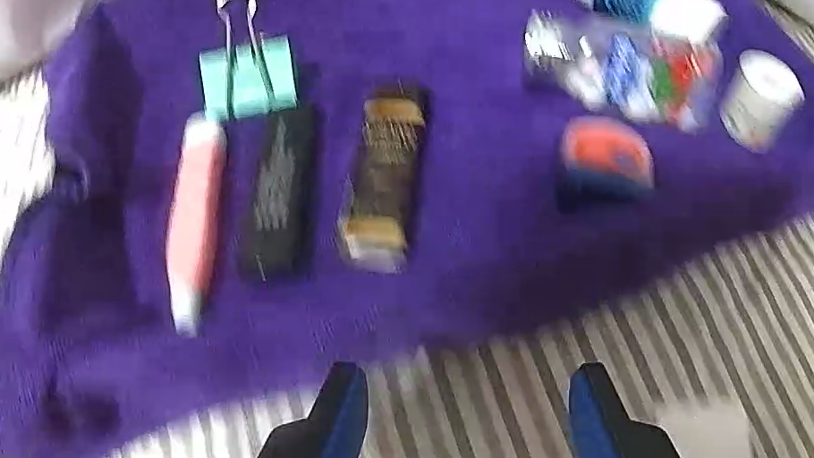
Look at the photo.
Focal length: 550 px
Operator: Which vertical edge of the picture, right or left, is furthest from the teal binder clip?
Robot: right
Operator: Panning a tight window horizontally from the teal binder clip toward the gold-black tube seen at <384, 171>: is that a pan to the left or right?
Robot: right
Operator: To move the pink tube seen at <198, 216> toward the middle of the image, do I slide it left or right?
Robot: right
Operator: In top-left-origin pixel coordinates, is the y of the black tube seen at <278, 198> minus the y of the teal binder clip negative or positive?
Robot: positive
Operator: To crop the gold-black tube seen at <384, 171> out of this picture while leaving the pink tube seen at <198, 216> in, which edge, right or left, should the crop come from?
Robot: right
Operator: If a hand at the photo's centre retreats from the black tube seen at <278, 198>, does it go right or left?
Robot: right
